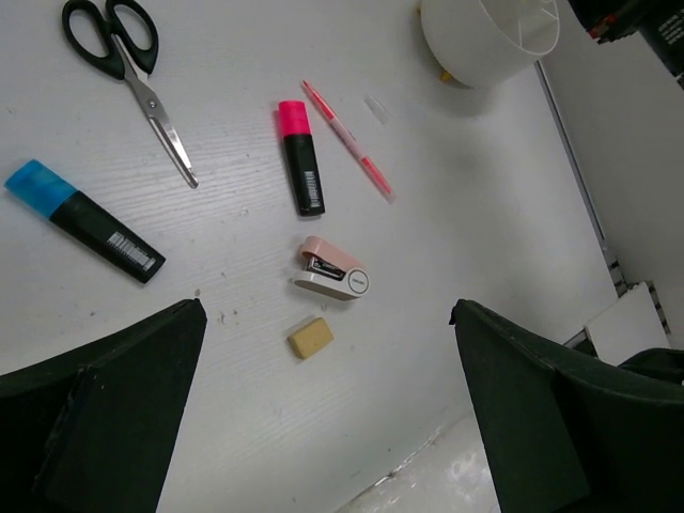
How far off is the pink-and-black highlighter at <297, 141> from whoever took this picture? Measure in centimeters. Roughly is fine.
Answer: 37 centimeters
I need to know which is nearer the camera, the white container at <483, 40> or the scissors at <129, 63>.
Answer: the scissors
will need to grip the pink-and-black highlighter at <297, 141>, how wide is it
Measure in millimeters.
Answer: 25 millimeters
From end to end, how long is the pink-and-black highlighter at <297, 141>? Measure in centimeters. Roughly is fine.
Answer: 10 centimeters
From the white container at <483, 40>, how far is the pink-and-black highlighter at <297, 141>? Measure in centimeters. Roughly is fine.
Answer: 24 centimeters
